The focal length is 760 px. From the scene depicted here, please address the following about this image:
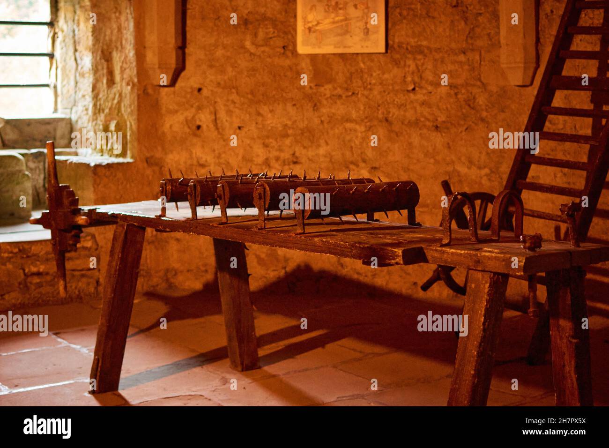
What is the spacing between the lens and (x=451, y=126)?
5648 millimetres

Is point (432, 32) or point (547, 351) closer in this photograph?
point (547, 351)

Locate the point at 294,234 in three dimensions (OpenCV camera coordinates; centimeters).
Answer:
(-4, 4, 290)

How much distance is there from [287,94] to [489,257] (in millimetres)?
3780

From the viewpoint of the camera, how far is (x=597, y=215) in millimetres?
5176

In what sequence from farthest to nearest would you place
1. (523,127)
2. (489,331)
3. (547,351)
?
(523,127)
(547,351)
(489,331)

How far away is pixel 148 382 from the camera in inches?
157

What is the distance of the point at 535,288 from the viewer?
12.9 feet

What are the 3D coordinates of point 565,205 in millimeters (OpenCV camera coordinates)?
(898, -64, 2625)

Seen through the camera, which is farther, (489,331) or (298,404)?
(298,404)

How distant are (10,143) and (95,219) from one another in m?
3.23

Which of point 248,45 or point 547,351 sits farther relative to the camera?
point 248,45

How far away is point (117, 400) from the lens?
3.73m

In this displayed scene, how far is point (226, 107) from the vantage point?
5996mm

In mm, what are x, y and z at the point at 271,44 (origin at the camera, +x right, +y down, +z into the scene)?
(-259, -1390, 5906)

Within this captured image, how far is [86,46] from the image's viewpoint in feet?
20.9

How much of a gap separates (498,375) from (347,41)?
2884mm

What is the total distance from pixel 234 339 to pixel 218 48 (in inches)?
107

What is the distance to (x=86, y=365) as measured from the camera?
4316mm

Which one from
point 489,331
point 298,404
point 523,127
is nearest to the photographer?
point 489,331

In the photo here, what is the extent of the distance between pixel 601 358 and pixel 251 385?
1.99 metres

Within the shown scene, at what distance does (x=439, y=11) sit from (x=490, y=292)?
12.0 ft

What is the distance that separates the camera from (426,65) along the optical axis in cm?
567
